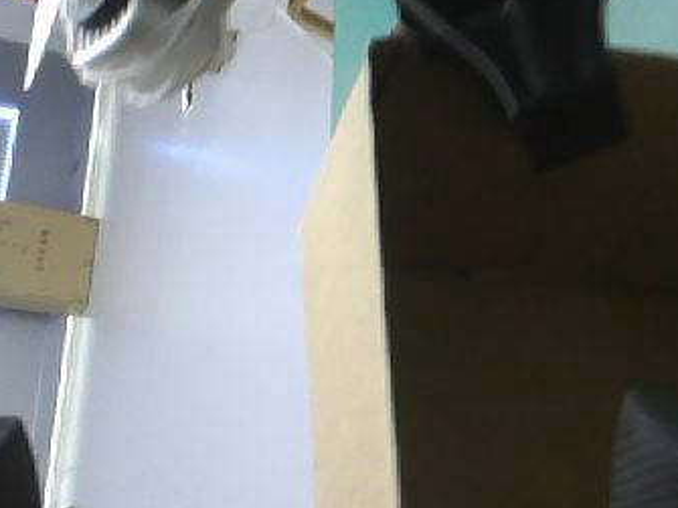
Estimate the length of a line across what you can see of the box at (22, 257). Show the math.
Real size: about 61.3 cm
Endpoints: (15, 309), (31, 205)
Size in pixels = sqrt((31 - 15)^2 + (309 - 205)^2) = 105 px
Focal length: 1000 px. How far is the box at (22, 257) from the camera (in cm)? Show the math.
Distance = focal length * real size / size in pixels = 1000 * 61.3 / 105 = 583.8 cm
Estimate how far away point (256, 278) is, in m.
3.33
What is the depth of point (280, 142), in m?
3.36
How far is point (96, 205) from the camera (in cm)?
589.3
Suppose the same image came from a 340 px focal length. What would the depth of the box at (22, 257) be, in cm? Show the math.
Distance = focal length * real size / size in pixels = 340 * 61.3 / 105 = 198.5 cm
